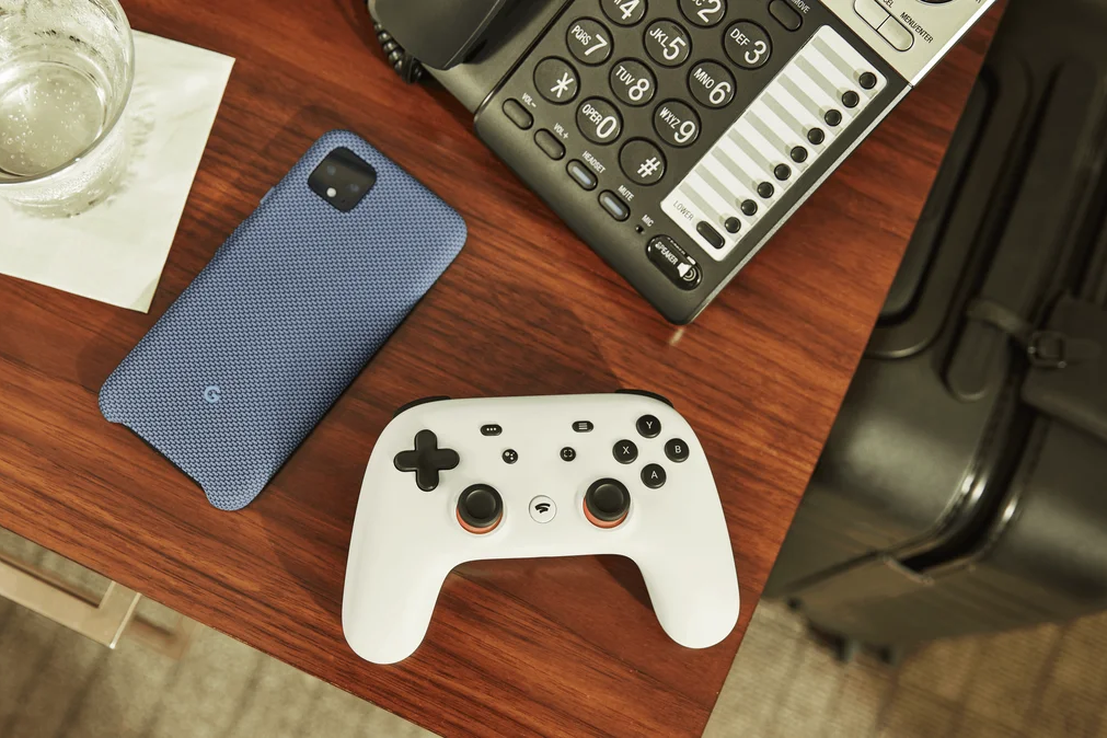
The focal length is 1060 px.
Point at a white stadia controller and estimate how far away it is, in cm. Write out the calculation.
Position in the image: (534, 507)
Edges: (357, 519), (716, 499)
Apparent size = sqrt((716 - 357)^2 + (519 - 499)^2) = 360 px
Physical size ≈ 14.3 cm
Distance = focal length * physical size / apparent size = 1060 * 14.3 / 360 = 42.1 cm
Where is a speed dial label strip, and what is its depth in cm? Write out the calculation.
Position in the image: (775, 142)
Edges: (689, 234), (856, 53)
Apparent size = sqrt((856 - 689)^2 + (234 - 53)^2) = 246 px
Physical size ≈ 10.0 cm
Distance = focal length * physical size / apparent size = 1060 * 10.0 / 246 = 43.1 cm
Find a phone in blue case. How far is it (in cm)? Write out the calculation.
Position in the image: (284, 318)
Edges: (165, 454), (410, 176)
Apparent size = sqrt((410 - 165)^2 + (454 - 176)^2) = 371 px
Physical size ≈ 15.6 cm
Distance = focal length * physical size / apparent size = 1060 * 15.6 / 371 = 44.6 cm
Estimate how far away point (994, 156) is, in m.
0.626
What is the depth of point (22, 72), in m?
0.464
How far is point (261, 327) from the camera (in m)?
0.446
